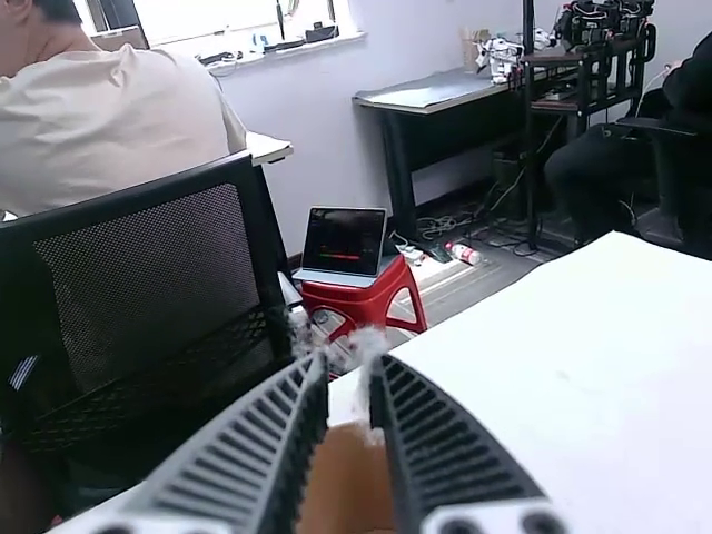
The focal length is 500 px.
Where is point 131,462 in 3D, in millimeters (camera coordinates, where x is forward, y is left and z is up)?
(788, 352, -303)

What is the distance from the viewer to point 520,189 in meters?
2.343

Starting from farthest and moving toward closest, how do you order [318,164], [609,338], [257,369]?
[318,164]
[257,369]
[609,338]

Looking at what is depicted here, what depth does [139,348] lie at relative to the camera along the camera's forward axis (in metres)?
0.718

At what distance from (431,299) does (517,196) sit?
77.5cm

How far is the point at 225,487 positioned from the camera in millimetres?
85

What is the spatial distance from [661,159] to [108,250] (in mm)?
1509

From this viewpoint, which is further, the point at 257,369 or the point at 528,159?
the point at 528,159

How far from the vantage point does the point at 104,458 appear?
0.772m

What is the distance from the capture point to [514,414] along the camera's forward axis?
463mm

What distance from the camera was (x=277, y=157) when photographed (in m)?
1.620

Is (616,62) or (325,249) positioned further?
(616,62)

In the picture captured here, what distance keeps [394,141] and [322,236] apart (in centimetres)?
98.3

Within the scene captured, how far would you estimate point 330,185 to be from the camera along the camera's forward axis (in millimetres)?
2329

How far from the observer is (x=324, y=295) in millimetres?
1379

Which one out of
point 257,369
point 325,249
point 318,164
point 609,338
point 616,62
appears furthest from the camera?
point 318,164

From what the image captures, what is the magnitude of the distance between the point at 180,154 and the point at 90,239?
219 mm

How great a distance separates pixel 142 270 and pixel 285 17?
176.9 cm

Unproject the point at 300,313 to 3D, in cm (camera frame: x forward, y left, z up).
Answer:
(86.0, 9.7, -7.8)

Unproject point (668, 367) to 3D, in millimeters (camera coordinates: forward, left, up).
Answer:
(477, -294, -94)

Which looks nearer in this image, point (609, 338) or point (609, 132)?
point (609, 338)

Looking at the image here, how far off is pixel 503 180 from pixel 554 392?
82.37 inches

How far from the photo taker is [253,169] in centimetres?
66.2
